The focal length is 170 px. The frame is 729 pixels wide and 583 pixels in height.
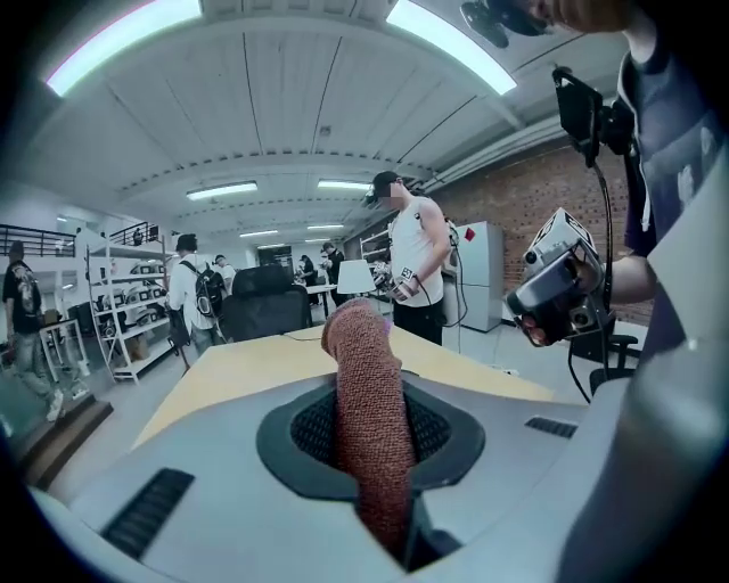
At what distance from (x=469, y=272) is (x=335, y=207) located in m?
3.819

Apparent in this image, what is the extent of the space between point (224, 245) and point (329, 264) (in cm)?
375.3

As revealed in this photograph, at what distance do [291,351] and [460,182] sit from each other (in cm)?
360.6

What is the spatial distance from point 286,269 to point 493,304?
8.603 feet

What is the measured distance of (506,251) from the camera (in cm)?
214.6

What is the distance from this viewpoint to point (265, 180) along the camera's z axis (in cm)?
268.8

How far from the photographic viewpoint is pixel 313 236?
5.091 m

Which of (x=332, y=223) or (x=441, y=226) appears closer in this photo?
(x=441, y=226)

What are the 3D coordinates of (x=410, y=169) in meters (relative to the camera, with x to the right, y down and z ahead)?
(0.878, -2.277, 2.836)

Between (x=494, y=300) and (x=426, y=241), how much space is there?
208.1cm

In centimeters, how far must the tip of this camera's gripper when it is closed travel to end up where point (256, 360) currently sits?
73.8

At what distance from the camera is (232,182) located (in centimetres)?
203.0

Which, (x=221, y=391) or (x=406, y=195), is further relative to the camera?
(x=406, y=195)

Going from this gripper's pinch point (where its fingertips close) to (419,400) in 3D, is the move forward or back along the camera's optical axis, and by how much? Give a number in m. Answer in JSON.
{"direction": "back", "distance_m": 0.039}

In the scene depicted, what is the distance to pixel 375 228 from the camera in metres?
4.952

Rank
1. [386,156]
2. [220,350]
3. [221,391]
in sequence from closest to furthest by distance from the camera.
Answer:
[221,391] → [220,350] → [386,156]

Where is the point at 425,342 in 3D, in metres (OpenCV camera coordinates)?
(0.255, 0.226, 0.680)

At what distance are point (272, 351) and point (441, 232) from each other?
0.964 meters

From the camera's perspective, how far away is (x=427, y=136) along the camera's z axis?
1.969m

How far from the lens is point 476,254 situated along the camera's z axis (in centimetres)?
209.1

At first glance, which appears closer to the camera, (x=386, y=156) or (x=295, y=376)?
(x=295, y=376)

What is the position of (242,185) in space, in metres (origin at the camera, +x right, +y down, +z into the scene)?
(-1.892, -1.603, 2.094)

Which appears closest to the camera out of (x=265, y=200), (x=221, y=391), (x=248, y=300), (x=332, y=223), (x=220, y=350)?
(x=221, y=391)

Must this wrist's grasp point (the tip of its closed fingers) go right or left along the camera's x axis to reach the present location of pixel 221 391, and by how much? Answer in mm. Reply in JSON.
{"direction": "left", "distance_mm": 474}

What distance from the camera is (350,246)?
5186 mm

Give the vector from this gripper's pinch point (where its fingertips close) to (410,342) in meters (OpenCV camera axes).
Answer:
(0.188, 0.176, 0.591)

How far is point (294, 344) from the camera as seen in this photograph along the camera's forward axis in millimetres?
776
